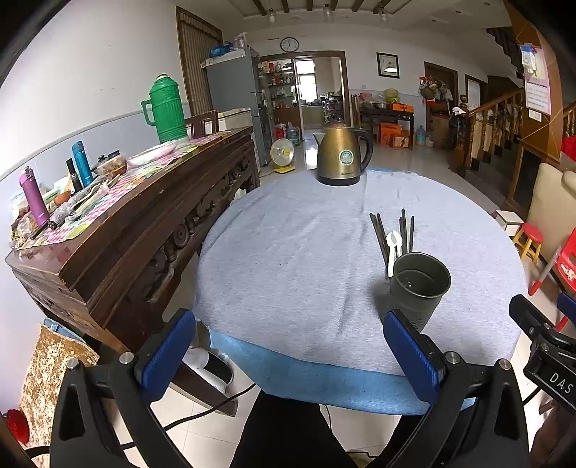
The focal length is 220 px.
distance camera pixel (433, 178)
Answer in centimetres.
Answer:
around 227.1 centimetres
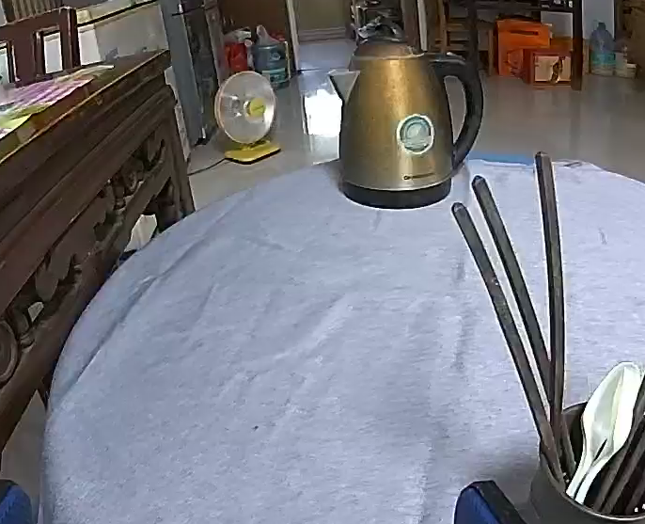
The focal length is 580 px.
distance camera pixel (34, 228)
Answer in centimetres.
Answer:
around 51.5 centimetres
